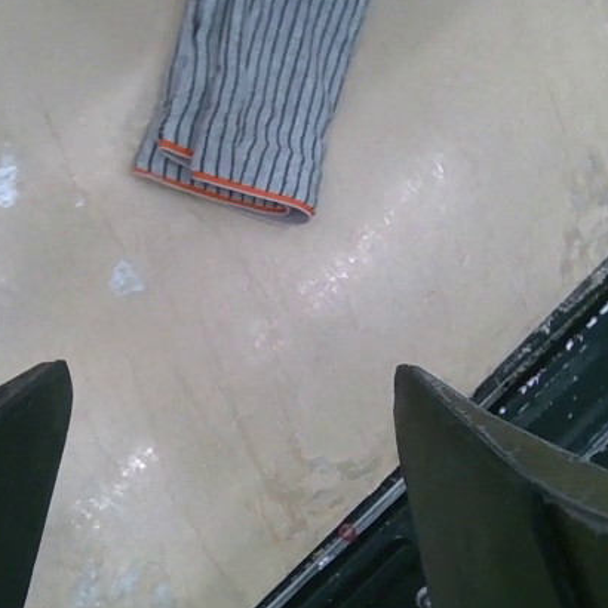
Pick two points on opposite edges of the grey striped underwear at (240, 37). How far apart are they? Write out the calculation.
Physical size ≈ 8.5 cm
Opposite edges: (182, 21), (346, 68)
Apparent size = √((346 - 182)² + (68 - 21)²) = 171 px
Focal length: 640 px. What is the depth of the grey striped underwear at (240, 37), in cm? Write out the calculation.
Depth = focal length × physical size / apparent size = 640 × 8.5 / 171 = 31.8 cm
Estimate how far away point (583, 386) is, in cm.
38.7
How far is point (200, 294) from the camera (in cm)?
32.2
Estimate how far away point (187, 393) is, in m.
0.324
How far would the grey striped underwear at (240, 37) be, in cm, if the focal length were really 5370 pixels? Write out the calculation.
Depth = focal length × physical size / apparent size = 5370 × 8.5 / 171 = 266.9 cm
